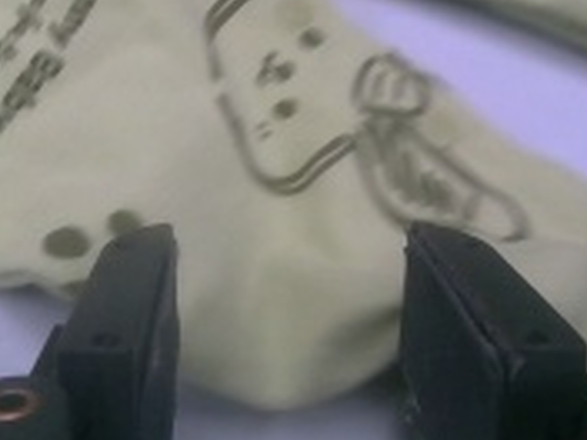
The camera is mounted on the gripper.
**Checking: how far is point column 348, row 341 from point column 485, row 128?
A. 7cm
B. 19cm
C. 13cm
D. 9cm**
A. 7cm

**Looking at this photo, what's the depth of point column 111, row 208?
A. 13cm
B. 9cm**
A. 13cm

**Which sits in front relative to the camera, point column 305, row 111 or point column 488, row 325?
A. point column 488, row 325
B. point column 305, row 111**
A. point column 488, row 325

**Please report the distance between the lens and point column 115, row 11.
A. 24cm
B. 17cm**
B. 17cm

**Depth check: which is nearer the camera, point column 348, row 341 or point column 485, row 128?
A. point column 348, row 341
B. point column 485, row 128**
A. point column 348, row 341

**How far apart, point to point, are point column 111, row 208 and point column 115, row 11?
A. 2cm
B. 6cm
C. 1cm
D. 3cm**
B. 6cm

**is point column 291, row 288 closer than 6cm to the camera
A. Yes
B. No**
B. No

